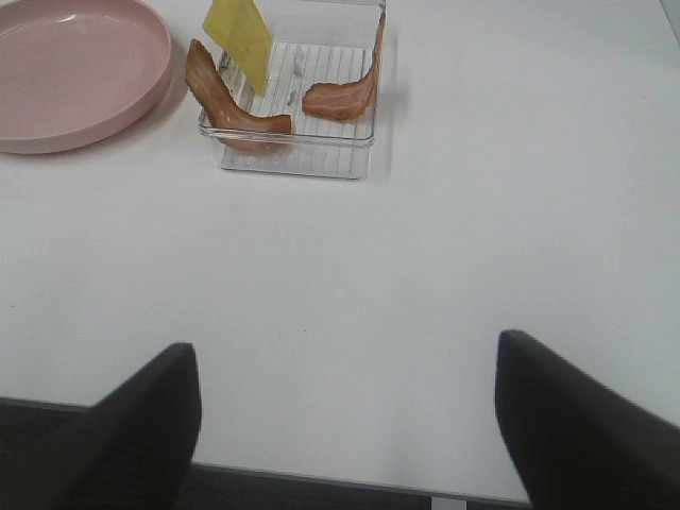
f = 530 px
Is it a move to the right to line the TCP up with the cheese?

Nope

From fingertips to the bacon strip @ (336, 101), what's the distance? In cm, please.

36.9

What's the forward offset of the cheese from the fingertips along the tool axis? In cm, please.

38.6

